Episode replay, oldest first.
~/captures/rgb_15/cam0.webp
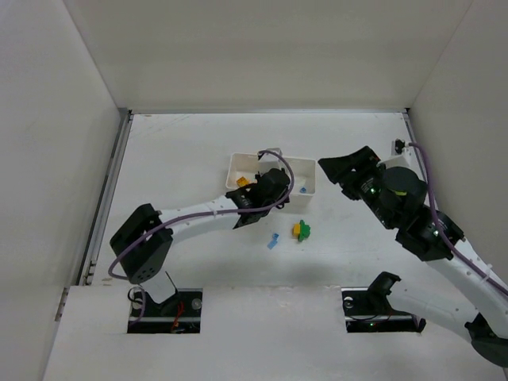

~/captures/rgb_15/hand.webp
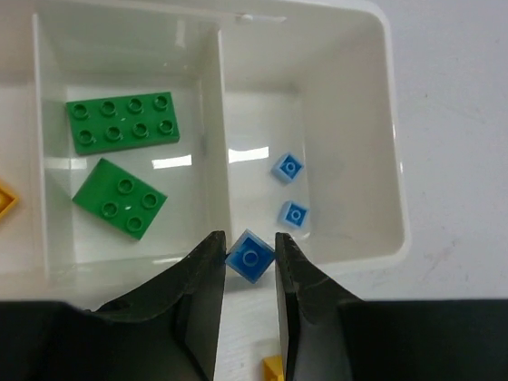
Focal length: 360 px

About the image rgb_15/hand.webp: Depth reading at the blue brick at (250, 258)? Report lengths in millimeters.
145 millimeters

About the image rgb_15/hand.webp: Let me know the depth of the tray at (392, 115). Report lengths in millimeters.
187 millimeters

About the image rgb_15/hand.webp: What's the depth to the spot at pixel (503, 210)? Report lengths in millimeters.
329 millimeters

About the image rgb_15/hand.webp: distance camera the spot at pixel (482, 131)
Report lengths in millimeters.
330 millimeters

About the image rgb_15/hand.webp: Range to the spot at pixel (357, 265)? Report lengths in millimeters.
174 millimeters

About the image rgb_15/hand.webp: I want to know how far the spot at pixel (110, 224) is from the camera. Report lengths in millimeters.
226 millimeters

